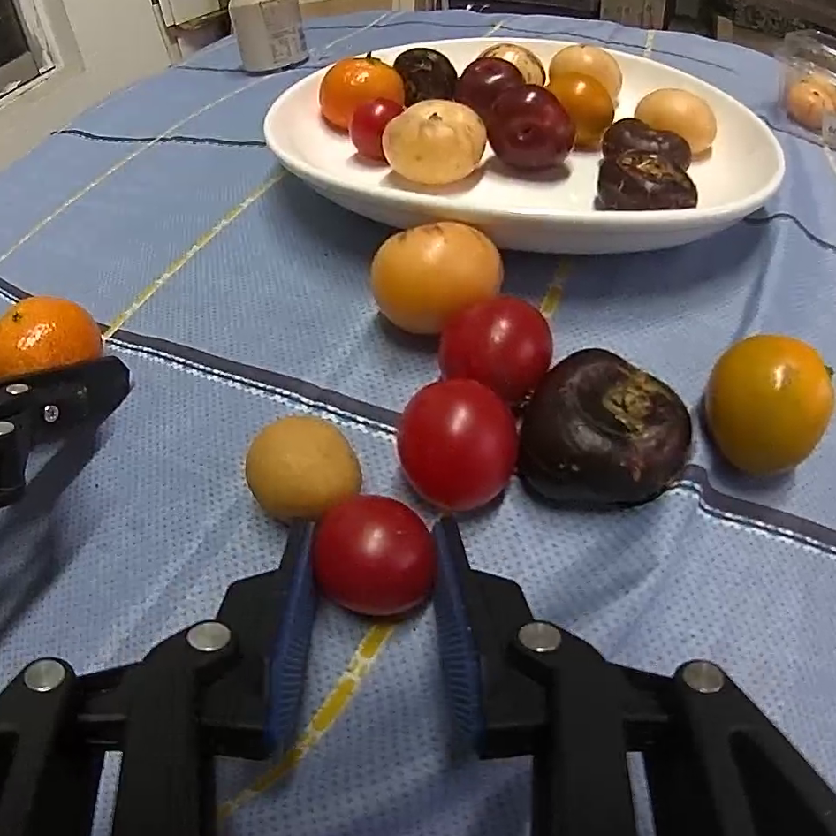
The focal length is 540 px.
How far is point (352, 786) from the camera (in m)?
0.095
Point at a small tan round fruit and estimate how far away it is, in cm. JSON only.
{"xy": [303, 467], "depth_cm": 12.6}
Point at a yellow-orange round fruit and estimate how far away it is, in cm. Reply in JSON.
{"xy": [770, 403], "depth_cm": 10.7}
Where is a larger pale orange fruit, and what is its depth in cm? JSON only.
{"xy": [436, 277], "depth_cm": 15.2}
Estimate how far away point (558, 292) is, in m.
0.184
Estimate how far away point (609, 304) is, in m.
0.176
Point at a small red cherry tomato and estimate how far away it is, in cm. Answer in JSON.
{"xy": [374, 555], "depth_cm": 10.8}
